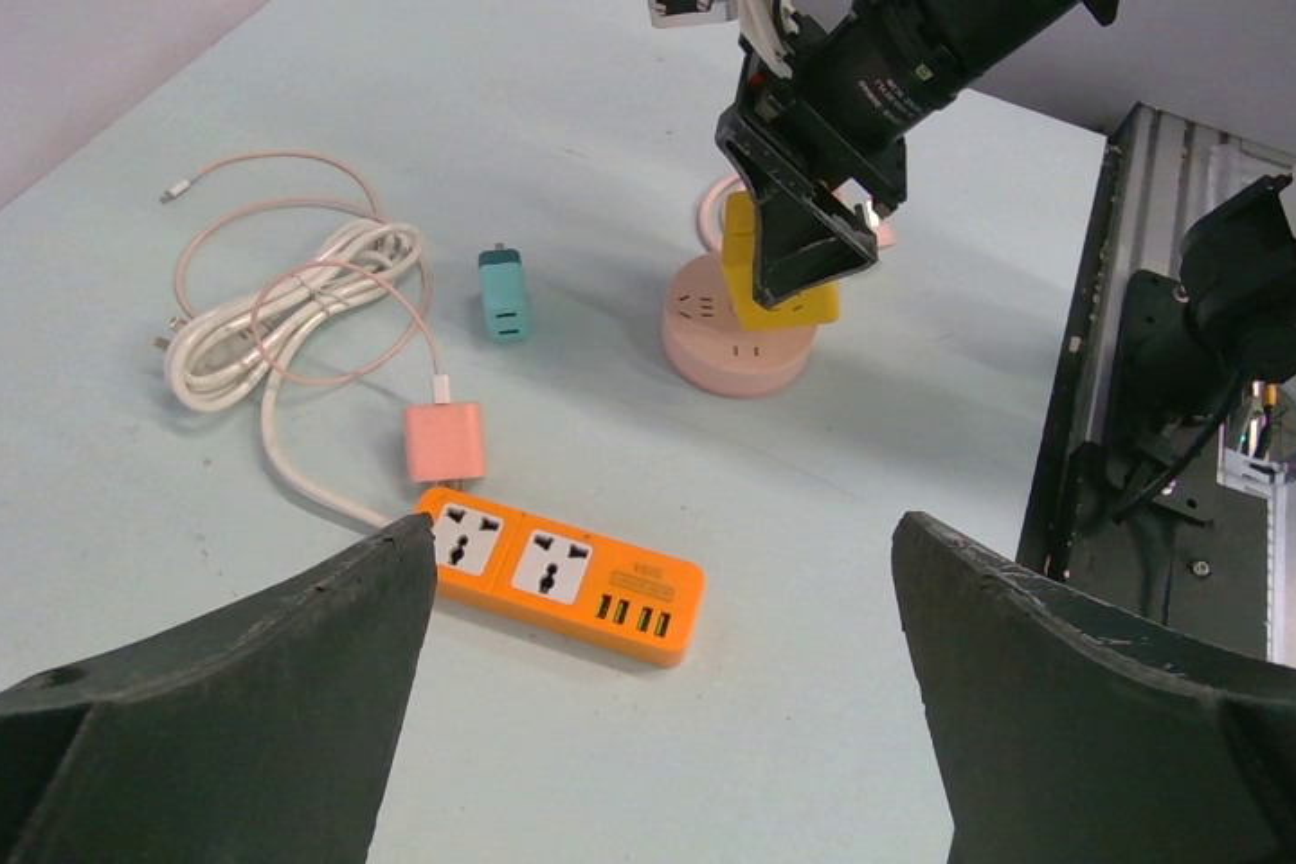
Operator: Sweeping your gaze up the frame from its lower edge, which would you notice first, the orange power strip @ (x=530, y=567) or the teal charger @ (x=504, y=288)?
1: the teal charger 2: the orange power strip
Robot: 2
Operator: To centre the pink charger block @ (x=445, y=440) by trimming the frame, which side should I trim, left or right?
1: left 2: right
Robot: 2
